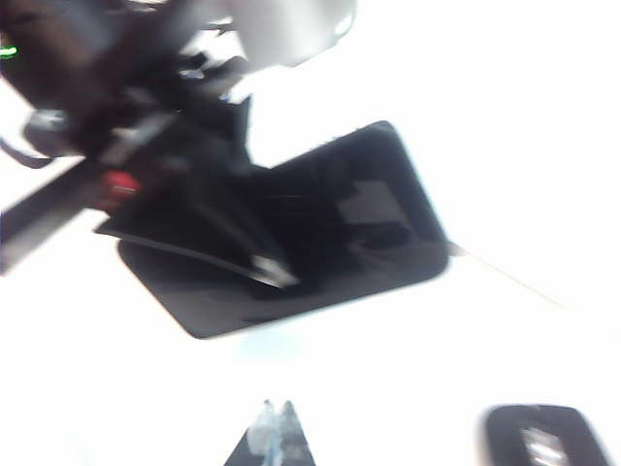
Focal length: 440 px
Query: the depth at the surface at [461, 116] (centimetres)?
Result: 30.1 cm
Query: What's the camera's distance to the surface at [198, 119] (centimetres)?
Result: 18.1 cm
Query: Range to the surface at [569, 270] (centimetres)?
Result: 24.4 cm
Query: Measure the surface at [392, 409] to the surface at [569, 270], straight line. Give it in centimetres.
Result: 12.4 cm
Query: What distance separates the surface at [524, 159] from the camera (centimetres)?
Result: 27.5 cm
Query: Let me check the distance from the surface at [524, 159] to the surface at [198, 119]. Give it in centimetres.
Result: 20.1 cm
